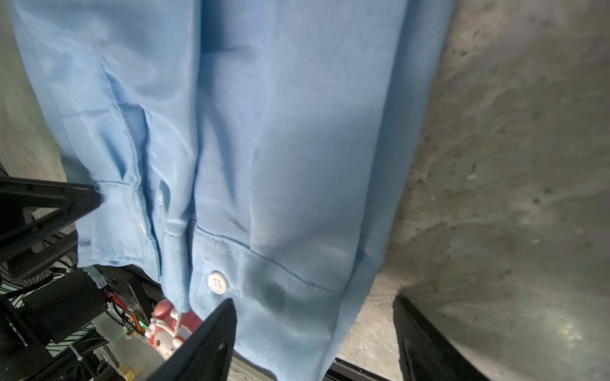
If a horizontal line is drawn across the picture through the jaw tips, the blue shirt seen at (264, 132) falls above it.
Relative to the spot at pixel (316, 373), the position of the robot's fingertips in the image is higher.
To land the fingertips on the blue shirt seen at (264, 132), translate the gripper 0.02 metres left, 0.07 metres up and 0.01 metres forward.
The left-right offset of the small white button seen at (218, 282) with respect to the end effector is 0.05 metres left.
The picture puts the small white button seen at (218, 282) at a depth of 0.12 metres.
